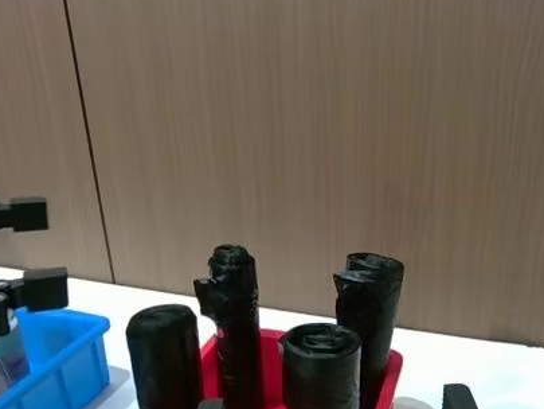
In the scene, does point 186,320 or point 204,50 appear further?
point 204,50

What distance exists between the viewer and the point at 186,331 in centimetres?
34.6

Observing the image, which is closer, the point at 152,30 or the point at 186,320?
the point at 186,320

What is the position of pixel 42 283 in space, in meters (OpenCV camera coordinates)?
(-0.100, 0.035, 0.239)

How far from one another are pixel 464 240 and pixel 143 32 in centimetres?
44.3

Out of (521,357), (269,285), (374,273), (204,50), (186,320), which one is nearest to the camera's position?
(186,320)

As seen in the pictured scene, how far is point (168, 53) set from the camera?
2.125 ft

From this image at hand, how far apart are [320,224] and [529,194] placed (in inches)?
9.32

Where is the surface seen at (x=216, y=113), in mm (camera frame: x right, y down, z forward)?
(-64, -107, 645)

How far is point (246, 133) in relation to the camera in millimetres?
638

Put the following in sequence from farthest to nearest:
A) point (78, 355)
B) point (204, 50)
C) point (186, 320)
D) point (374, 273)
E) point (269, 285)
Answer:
point (269, 285)
point (204, 50)
point (78, 355)
point (374, 273)
point (186, 320)

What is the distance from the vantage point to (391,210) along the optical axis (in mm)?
593

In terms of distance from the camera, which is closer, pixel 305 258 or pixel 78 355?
pixel 78 355

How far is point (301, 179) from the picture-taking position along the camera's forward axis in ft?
2.056

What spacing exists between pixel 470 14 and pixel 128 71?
40.5 centimetres

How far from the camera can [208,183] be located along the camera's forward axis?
26.73 inches

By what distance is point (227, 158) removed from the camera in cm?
65.8

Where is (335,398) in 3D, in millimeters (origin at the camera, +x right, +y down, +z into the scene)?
(37, 113, 299)

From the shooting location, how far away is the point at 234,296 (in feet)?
1.461

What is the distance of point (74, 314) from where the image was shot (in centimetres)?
55.7

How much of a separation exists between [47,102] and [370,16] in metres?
0.445

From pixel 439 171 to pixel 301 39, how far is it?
205mm

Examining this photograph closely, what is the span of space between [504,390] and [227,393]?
273 millimetres
